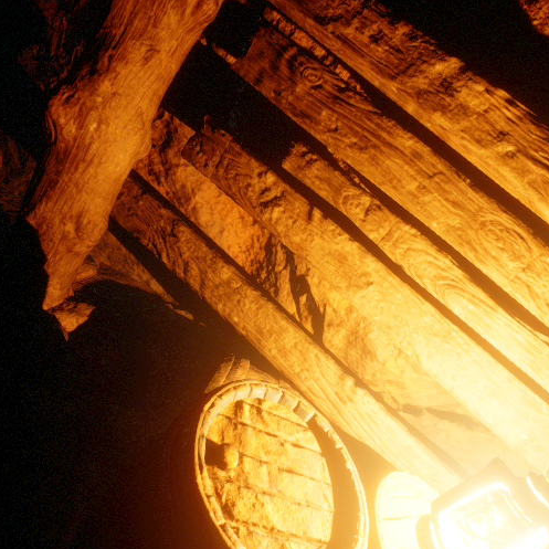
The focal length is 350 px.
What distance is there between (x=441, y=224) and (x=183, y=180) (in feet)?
5.64

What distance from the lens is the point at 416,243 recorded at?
1491mm

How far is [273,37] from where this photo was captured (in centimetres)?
157

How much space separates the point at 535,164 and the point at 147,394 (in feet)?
7.12

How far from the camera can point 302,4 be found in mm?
1487

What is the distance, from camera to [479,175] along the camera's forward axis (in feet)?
5.03

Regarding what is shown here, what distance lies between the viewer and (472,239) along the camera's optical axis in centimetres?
140

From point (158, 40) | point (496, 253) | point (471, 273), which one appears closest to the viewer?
point (496, 253)

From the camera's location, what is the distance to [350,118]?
150 centimetres

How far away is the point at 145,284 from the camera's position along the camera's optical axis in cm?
295

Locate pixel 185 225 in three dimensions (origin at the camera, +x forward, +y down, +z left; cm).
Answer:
(193, -26, 47)

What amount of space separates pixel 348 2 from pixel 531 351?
1627 millimetres

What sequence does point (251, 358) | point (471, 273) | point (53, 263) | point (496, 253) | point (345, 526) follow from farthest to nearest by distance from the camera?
1. point (251, 358)
2. point (53, 263)
3. point (471, 273)
4. point (496, 253)
5. point (345, 526)

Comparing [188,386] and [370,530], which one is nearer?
[370,530]

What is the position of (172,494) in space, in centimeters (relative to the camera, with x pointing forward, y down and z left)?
(85, 51, 23)

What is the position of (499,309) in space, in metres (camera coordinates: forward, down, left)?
(1.41, 0.15, -0.95)

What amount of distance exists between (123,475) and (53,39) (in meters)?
2.81

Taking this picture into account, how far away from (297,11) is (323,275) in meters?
1.15

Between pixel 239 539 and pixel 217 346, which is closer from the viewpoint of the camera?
pixel 239 539

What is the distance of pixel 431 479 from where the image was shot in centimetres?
162

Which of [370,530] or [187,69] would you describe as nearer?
[370,530]

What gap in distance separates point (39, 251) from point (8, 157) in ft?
4.65

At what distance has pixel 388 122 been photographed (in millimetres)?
1449
